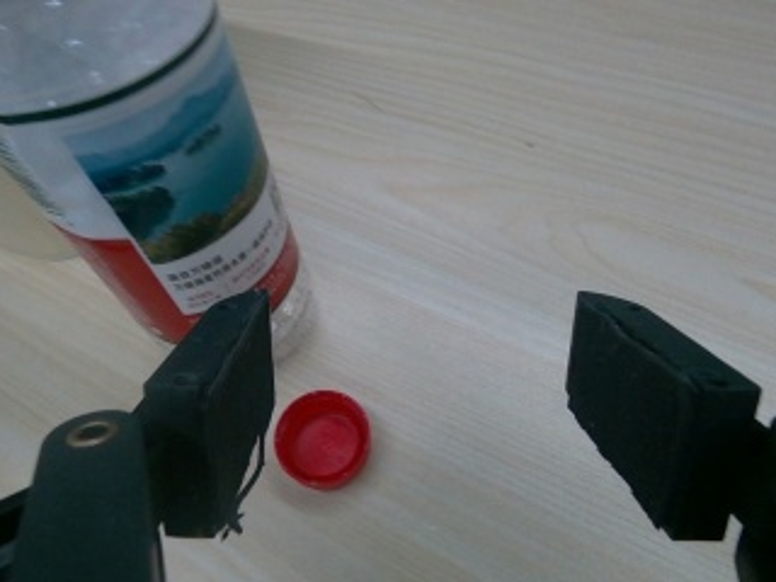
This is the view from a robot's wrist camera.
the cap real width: 32 millimeters
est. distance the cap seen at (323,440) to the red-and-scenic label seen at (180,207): 96 millimeters
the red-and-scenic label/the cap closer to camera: the red-and-scenic label
